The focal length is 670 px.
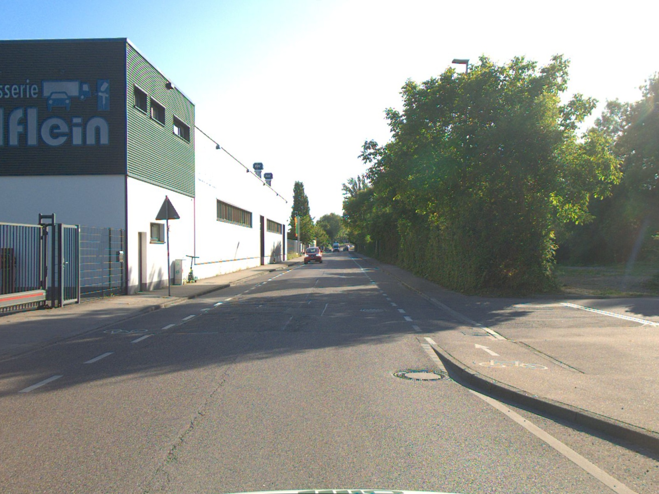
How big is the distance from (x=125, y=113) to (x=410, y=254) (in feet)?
87.1

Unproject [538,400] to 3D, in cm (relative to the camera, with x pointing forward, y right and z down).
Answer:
(676, 211, 148)

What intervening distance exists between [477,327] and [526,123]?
9760 millimetres

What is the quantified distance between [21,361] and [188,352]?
2.46 metres

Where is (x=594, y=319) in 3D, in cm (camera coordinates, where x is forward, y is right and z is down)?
(1539, 608, 158)

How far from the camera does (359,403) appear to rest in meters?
6.88

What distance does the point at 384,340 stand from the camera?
11671 mm

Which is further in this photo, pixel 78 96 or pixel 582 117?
pixel 582 117

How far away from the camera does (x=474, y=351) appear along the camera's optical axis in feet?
33.8

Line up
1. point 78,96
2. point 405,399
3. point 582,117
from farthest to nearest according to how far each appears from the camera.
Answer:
point 582,117 > point 78,96 > point 405,399

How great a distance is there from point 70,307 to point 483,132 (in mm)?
13819

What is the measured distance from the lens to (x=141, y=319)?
1564 centimetres

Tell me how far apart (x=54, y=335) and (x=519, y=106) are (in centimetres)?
1759

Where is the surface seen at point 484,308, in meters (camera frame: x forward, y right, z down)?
(18.73, 4.36, 1.63)

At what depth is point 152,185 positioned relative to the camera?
25.0m

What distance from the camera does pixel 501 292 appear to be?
22.2 metres

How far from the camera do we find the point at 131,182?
2247 cm

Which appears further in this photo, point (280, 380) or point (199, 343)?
point (199, 343)

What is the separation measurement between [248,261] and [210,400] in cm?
4387

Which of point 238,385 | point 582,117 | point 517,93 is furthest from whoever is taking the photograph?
point 582,117

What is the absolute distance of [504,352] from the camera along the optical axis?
1018cm

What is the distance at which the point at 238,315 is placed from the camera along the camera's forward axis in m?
16.1

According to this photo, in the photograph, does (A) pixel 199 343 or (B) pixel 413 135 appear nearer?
(A) pixel 199 343
